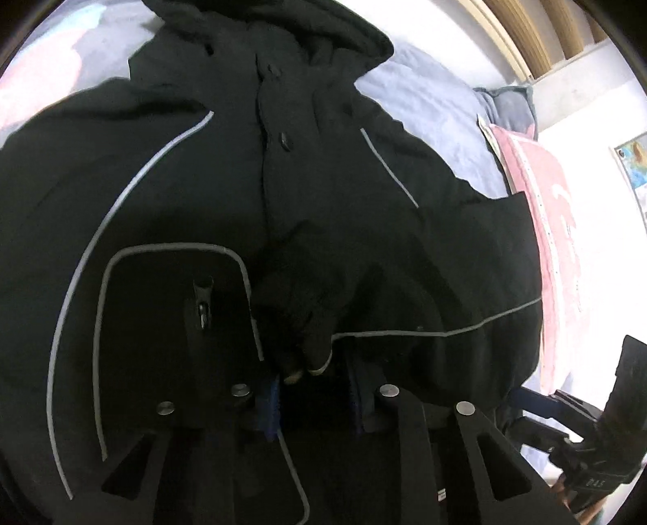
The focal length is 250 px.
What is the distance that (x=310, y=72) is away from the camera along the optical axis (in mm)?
167

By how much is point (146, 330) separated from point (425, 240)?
7.24 inches

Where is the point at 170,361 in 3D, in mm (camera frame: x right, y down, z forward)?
(-70, 44, 92)

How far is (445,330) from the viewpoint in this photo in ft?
0.52

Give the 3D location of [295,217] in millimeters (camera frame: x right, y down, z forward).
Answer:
(-15, -25, 139)

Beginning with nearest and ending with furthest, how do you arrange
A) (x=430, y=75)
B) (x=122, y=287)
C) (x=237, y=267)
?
(x=122, y=287) → (x=237, y=267) → (x=430, y=75)

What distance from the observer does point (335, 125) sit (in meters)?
0.17

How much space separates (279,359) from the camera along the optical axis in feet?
0.33

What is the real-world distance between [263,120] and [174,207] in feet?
0.26

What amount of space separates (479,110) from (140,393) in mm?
823

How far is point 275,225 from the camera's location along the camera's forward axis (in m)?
0.13

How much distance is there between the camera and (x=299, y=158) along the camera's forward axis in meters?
0.15

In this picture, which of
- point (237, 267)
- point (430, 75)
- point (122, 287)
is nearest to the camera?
point (122, 287)

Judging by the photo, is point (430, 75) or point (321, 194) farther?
point (430, 75)

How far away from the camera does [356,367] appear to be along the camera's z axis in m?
0.09

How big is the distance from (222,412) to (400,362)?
0.12 metres

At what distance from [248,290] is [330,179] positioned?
8.9 centimetres

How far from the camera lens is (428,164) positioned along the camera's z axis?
22.7 centimetres

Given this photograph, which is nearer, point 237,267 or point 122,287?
point 122,287

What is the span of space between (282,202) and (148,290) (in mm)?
85

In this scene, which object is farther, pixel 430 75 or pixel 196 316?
pixel 430 75

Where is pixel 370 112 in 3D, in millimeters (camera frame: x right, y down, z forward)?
(42, -135, 194)

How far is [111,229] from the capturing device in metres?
0.09
